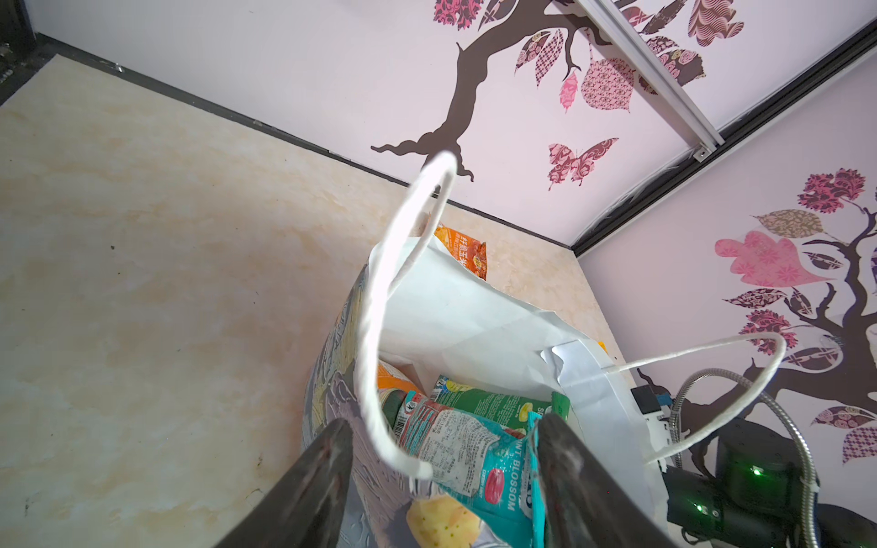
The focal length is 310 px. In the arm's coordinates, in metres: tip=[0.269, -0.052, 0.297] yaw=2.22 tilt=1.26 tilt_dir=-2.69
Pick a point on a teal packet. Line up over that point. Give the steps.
Teal packet: at (479, 461)
Where the gripper would land: (275, 519)
Offset right in the image ≈ 0.092 m
Offset up in the image ≈ 0.019 m
Image right, in the arm's axes = (cos(yaw), sin(yaw)) = (cos(2.22), sin(2.22)) = (-0.605, 0.797)
Image up, in the arm's axes = (-sin(yaw), cos(yaw)) = (-0.797, -0.605)
Move = offset right × image right + offset up × image up = 0.092 × (-0.605, 0.797) + 0.019 × (-0.797, -0.605) = (-0.071, 0.062) m
New position = tip + move = (0.269, -0.052) + (-0.071, 0.062) = (0.198, 0.010) m
Distance to move = √((-0.071)² + 0.062²) = 0.094 m
Lined up already (within 0.02 m)? 0.094 ≥ 0.02, so no
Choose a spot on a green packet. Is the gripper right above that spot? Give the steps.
Green packet: at (507, 409)
Where the gripper would land: (275, 519)
Offset right in the image ≈ 0.147 m
Offset up in the image ≈ 0.066 m
Image right, in the arm's axes = (cos(yaw), sin(yaw)) = (cos(2.22), sin(2.22)) = (-0.605, 0.797)
Image up, in the arm's axes = (-sin(yaw), cos(yaw)) = (-0.797, -0.605)
Move = offset right × image right + offset up × image up = 0.147 × (-0.605, 0.797) + 0.066 × (-0.797, -0.605) = (-0.142, 0.077) m
New position = tip + move = (0.269, -0.052) + (-0.142, 0.077) = (0.127, 0.025) m
Distance to move = √((-0.142)² + 0.077²) = 0.162 m
Lined up (within 0.02 m)? 0.162 ≥ 0.02, so no
